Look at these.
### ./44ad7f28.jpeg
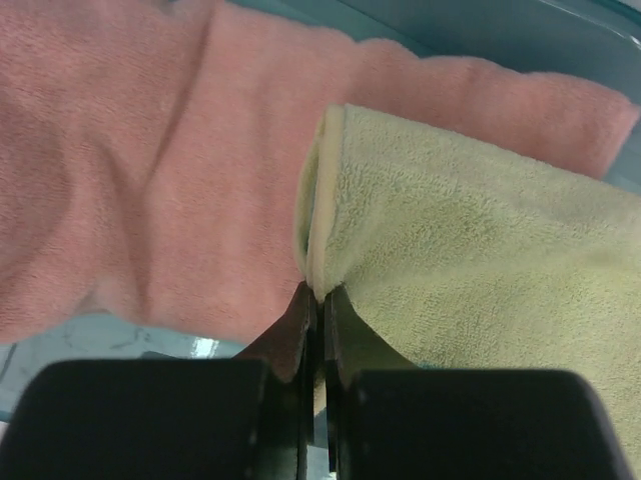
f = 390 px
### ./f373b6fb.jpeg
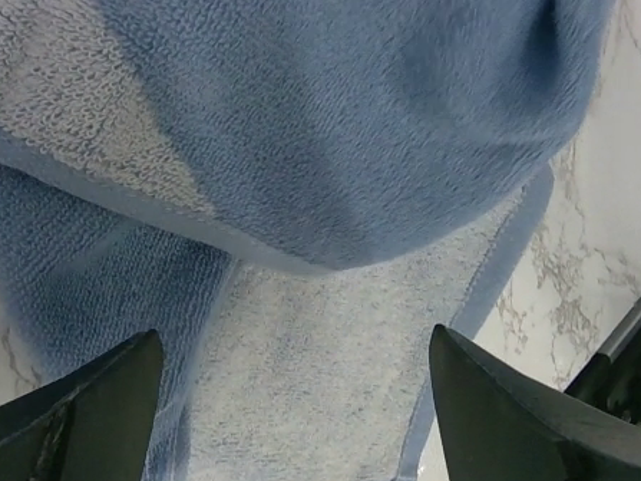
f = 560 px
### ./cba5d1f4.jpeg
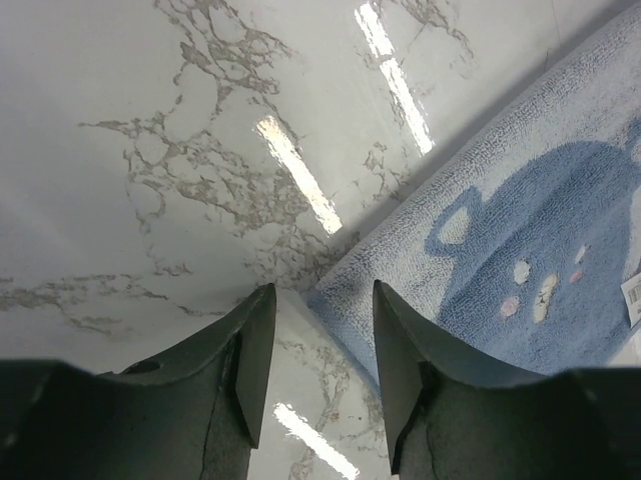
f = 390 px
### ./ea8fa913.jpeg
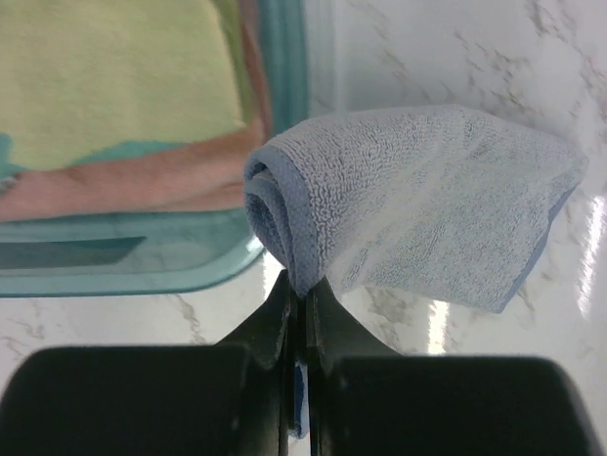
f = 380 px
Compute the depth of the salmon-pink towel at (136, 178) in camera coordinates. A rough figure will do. 26 centimetres
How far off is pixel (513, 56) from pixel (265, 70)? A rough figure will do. 17 centimetres
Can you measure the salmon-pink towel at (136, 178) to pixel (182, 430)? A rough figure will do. 26 centimetres
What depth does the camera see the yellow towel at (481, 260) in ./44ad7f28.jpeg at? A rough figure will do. 15 centimetres
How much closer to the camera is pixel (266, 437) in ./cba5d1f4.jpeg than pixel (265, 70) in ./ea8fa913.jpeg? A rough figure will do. 10 centimetres
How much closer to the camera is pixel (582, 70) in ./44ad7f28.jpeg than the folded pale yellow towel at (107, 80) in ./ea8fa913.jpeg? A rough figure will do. 5 centimetres
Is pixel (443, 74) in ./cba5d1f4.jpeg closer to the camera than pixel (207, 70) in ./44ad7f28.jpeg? yes
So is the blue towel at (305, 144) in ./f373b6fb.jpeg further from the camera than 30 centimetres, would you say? no
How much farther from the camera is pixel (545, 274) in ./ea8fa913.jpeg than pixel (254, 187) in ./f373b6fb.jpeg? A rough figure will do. 14 centimetres
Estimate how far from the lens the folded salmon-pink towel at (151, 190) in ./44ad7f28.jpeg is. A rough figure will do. 21 centimetres
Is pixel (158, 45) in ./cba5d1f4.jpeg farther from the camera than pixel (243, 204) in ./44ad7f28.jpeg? no
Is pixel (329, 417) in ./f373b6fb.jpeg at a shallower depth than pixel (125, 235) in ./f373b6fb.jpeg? no
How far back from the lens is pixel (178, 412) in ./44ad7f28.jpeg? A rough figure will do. 3 centimetres
